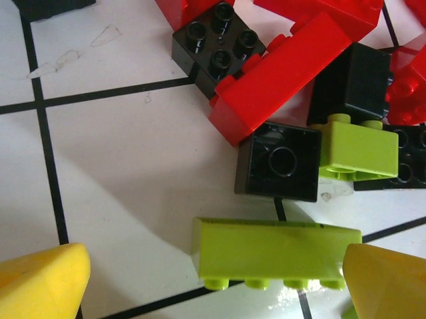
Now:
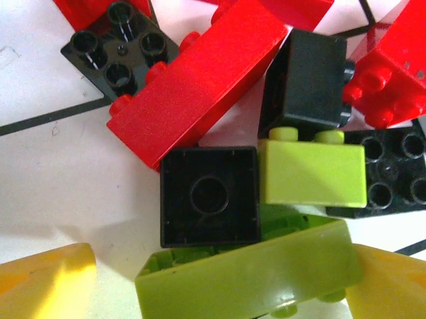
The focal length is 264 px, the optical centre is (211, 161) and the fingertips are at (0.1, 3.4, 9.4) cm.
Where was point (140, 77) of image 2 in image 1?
[235, 64]
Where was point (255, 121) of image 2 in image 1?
[305, 111]
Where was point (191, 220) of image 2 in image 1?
[267, 178]
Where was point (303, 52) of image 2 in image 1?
[360, 59]
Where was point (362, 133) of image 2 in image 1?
[391, 126]
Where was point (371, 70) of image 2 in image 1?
[403, 81]
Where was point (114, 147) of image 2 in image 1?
[194, 118]
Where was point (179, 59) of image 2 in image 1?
[274, 53]
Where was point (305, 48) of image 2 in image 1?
[361, 57]
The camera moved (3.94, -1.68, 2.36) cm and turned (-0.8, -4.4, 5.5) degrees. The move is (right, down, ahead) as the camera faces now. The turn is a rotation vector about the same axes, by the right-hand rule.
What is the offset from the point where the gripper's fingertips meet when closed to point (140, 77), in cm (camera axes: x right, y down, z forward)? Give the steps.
Match in image 1: (235, 64)
Lens distortion: small
With the camera's turn undone = (235, 64) rotated by (0.8, 4.4, -5.5) degrees = (246, 56)
Shift in x = 246 − 140 = 106 px
Pixels from centre = 246 − 211 = 35 px
Depth = (focal length × move right − pixels from centre × move ahead) ÷ shift = (264 × 3.94 − 35 × 2.36) ÷ 106 = (1040.16 − 82.6) ÷ 106 = 957.56 ÷ 106 = 9.0 cm
Right of the camera = (x − centre x) × depth ÷ focal length = (140 − 211) × 9.0 ÷ 264 = -2.4 cm
Down from the camera = (y − centre y) × depth ÷ focal length = (77 − 161) × 9.0 ÷ 264 = -2.9 cm
Offset = (right, down, depth) − fingertips = (-2.4, -2.9, 9.0) − (0.1, 3.4, 9.4) = (-2.5, -6.3, -0.4) cm
Between the fingers? no
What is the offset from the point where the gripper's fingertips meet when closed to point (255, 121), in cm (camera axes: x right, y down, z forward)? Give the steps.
Match in image 1: (305, 111)
Lens distortion: small
With the camera's turn undone = (305, 111) rotated by (0.8, 4.4, -5.5) degrees = (323, 96)
Shift in x = 323 − 255 = 68 px
Pixels from centre = 323 − 211 = 112 px
Depth = (focal length × move right − pixels from centre × move ahead) ÷ shift = (264 × 3.94 − 112 × 2.36) ÷ 68 = (1040.16 − 264.32) ÷ 68 = 775.84 ÷ 68 = 11.4 cm
Right of the camera = (x − centre x) × depth ÷ focal length = (255 − 211) × 11.4 ÷ 264 = 1.9 cm
Down from the camera = (y − centre y) × depth ÷ focal length = (121 − 161) × 11.4 ÷ 264 = -1.7 cm
Offset = (right, down, depth) − fingertips = (1.9, -1.7, 11.4) − (0.1, 3.4, 9.4) = (1.8, -5.1, 2.0) cm
Between the fingers? no
